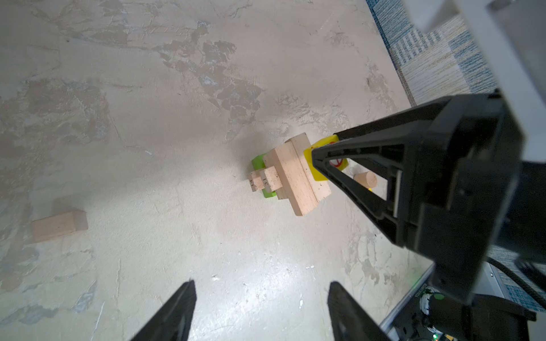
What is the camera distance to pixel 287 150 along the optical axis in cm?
21.3

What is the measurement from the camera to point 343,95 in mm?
430

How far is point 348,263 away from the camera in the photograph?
1.105 feet

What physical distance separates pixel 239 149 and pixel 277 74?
16.5cm

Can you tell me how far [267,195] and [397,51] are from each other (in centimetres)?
61.0

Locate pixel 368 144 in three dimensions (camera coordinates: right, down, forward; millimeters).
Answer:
(63, -11, 114)

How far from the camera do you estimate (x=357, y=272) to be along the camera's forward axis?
340 millimetres

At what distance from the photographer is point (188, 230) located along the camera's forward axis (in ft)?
0.82

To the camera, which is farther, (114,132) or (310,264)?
(310,264)

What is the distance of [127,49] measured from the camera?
10.63 inches

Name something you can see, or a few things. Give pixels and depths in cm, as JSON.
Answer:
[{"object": "tower", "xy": [295, 174], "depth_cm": 21.0}]

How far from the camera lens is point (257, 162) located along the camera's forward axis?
0.963 ft

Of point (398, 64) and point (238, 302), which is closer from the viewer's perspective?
point (238, 302)

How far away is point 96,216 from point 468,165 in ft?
1.00

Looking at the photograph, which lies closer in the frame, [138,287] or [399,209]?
[399,209]

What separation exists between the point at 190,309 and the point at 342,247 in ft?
1.06

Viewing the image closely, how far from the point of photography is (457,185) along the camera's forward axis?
0.226 feet

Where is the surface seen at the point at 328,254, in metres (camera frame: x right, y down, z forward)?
(0.112, 0.144, 0.325)
